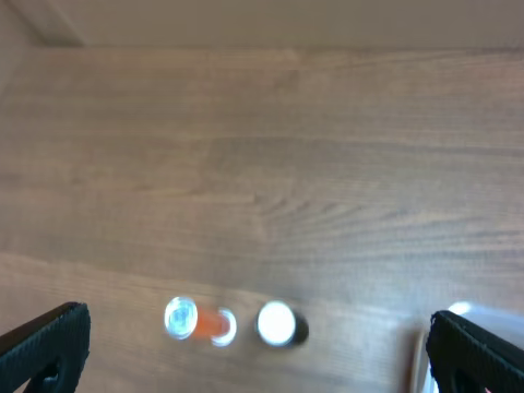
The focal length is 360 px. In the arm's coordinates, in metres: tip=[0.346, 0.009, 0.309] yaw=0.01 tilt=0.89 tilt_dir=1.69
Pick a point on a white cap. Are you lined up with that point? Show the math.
White cap: pixel (276, 317)
Where the gripper would land if lowered straight down: (295, 348)
Error right in the image ≈ -0.011 m
Error up in the image ≈ 0.022 m
Image right, in the arm's axes = (cos(yaw), sin(yaw)) = (cos(0.01), sin(0.01)) = (1.000, 0.010)
Image up, in the arm's axes = (-sin(yaw), cos(yaw)) = (-0.010, 1.000)
Move = error right · image right + error up · image up = -0.011 · (1.000, 0.010) + 0.022 · (-0.010, 1.000) = (-0.011, 0.022) m
Goal = tip + move = (0.346, 0.009) + (-0.011, 0.022) = (0.335, 0.031) m
Distance to move = √((-0.011)² + 0.022²) = 0.025 m
Lined up (within 0.02 m)? 0.025 ≥ 0.02, so no
